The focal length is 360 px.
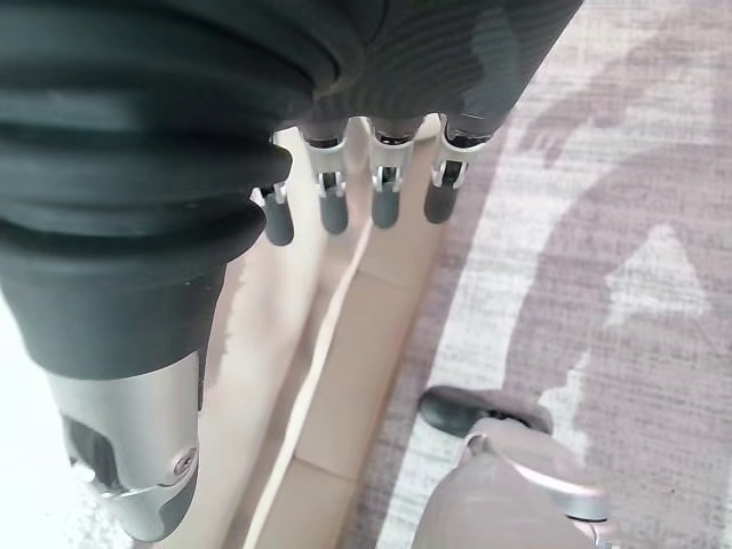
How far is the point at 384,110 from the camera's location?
9.7 centimetres

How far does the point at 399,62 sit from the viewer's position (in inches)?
3.07

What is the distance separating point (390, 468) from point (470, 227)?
0.45m

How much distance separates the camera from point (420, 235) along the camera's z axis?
418 millimetres

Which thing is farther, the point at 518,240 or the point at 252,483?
the point at 518,240

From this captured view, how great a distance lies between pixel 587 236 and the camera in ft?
2.09

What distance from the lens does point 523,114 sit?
2.373 feet

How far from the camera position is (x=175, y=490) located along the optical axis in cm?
7.2

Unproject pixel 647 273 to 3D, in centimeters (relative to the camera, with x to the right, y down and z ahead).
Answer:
(50.1, -3.1, 60.3)

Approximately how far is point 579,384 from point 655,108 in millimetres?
556

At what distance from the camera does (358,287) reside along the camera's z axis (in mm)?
388

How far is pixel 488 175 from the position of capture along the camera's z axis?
70.0 cm

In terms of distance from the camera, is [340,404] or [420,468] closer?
[340,404]

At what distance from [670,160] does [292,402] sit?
78.7 cm

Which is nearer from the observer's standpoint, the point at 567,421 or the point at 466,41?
the point at 466,41

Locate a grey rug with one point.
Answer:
[595, 230]

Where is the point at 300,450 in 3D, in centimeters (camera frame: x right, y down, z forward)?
(-4.9, 15.6, 35.3)

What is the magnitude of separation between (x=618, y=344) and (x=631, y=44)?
24.75 inches
